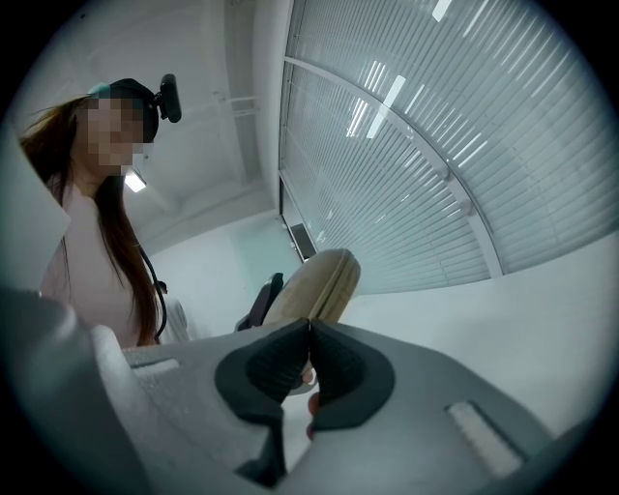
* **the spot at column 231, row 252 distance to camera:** 2.13 metres
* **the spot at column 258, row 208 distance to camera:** 2.50 metres
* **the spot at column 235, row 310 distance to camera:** 1.87 metres
